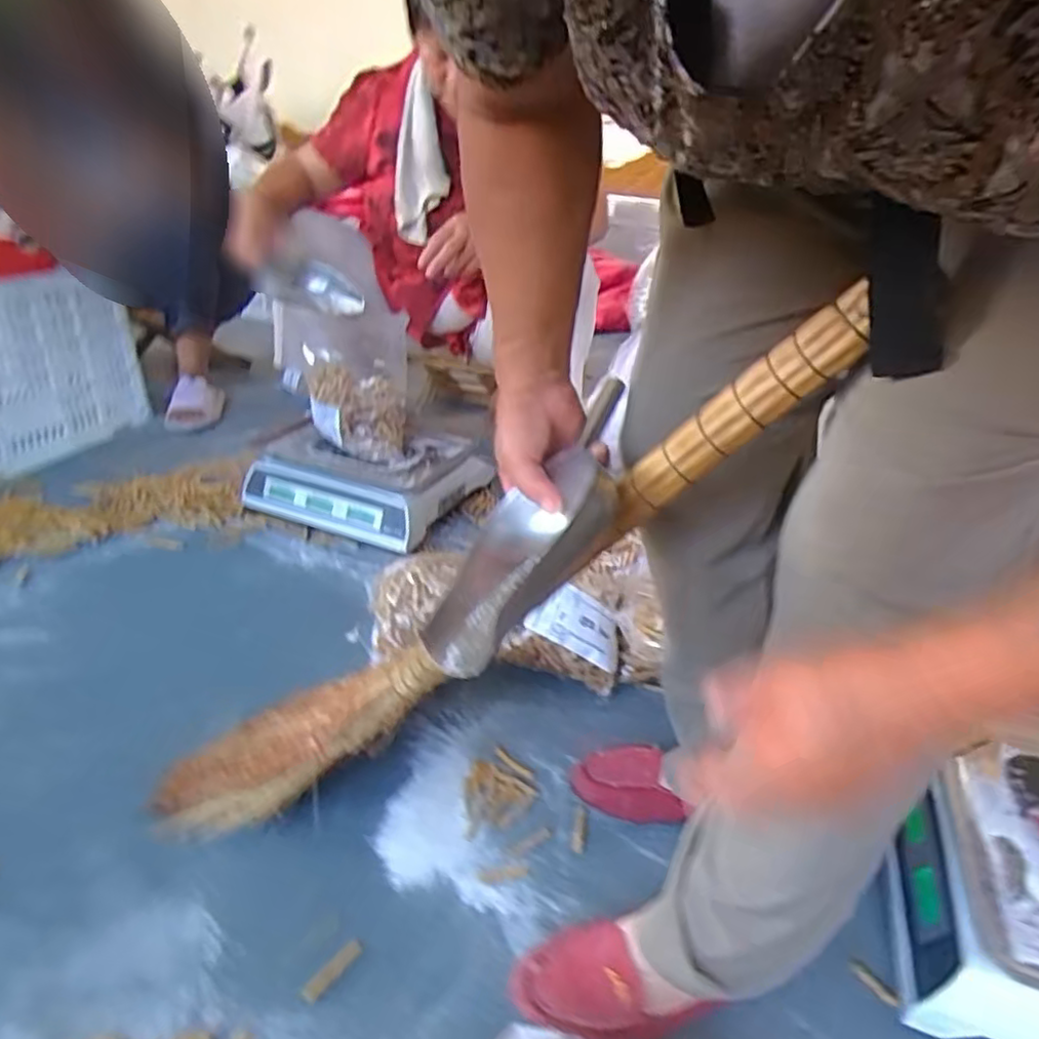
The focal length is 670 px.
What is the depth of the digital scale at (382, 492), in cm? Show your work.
Edges: (245, 474), (484, 489)
Physical size ≈ 43.9 cm
Apparent size = sqrt((484 - 245)^2 + (489 - 474)^2) = 239 px
Depth = focal length * physical size / apparent size = 670 * 43.9 / 239 = 123.1 cm
